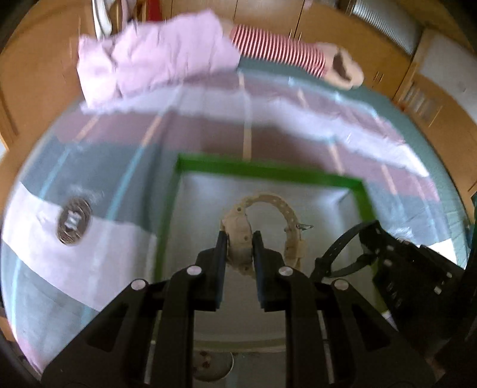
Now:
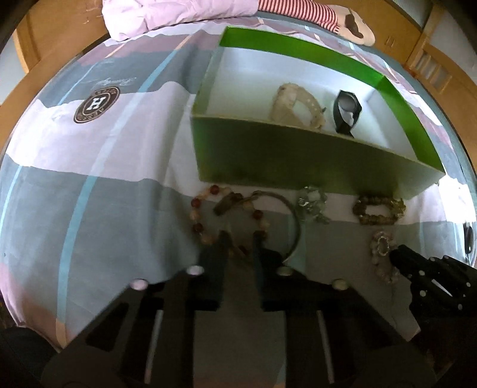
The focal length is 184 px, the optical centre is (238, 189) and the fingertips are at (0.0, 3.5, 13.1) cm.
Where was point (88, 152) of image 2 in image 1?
[77, 281]
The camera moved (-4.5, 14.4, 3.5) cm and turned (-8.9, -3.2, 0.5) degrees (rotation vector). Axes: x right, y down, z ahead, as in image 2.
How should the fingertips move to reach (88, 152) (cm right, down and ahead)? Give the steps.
Same point in image 1: (77, 281)
Lens distortion: too large to triangulate
Depth ≈ 14.9 cm
Right of the camera ≈ -16.6 cm
Down from the camera ≈ -4.1 cm
Offset = (right, down, depth) − fingertips = (-16.6, -4.1, 14.9) − (0.0, 3.5, 13.1) = (-16.6, -7.6, 1.8) cm
Would the fingertips close on that exact spot? no
